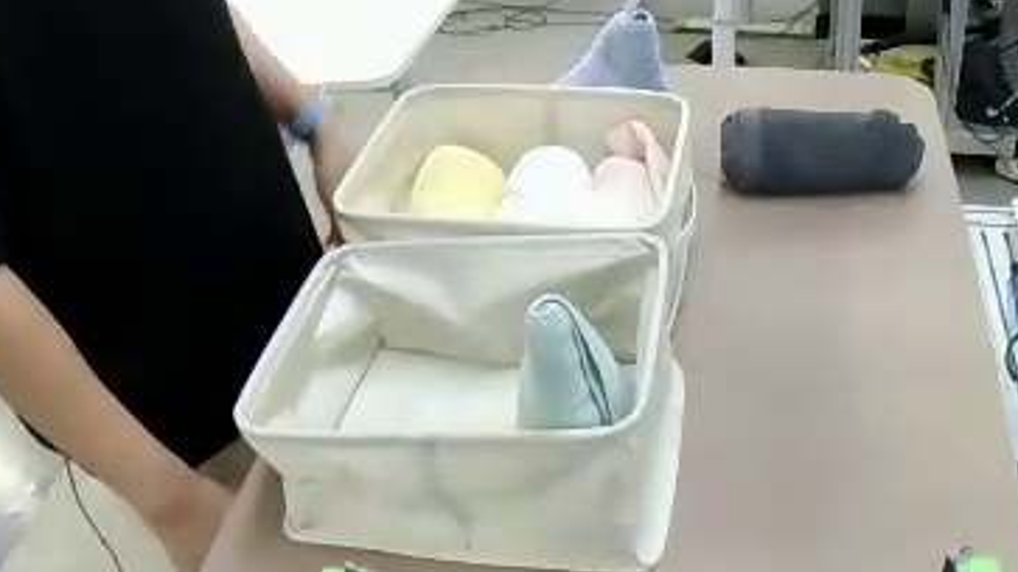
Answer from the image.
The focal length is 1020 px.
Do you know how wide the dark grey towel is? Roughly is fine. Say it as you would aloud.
Eighty-four millimetres
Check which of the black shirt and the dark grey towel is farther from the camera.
The dark grey towel
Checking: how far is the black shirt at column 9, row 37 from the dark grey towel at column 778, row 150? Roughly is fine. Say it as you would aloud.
Seven hundred nine millimetres
